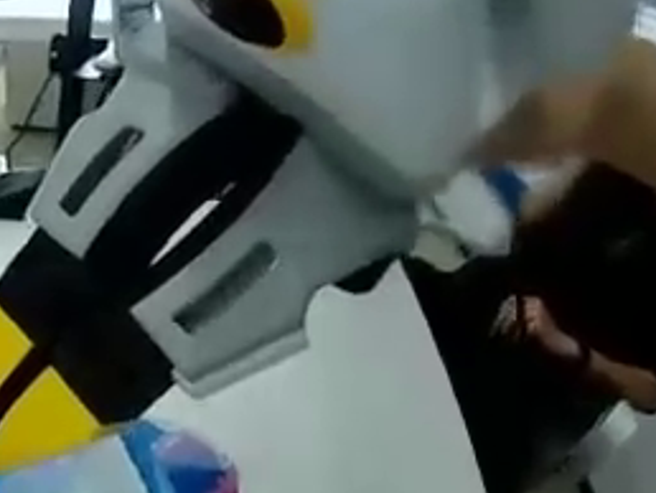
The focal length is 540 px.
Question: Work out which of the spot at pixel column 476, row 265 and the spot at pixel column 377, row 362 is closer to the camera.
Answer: Closer: the spot at pixel column 377, row 362

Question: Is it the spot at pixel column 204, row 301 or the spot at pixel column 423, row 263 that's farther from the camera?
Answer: The spot at pixel column 423, row 263, I'd say.

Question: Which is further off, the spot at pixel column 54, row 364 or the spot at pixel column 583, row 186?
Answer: The spot at pixel column 583, row 186 is the more distant one.

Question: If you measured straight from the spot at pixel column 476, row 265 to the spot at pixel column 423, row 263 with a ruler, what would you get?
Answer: Roughly 112 millimeters in a straight line.

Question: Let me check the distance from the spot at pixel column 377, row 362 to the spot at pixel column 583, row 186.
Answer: Around 822 millimeters.

